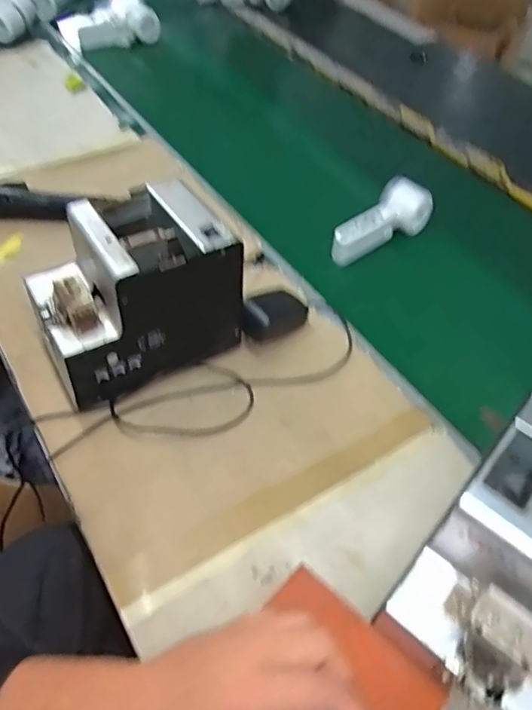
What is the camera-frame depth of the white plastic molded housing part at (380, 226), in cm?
75.8
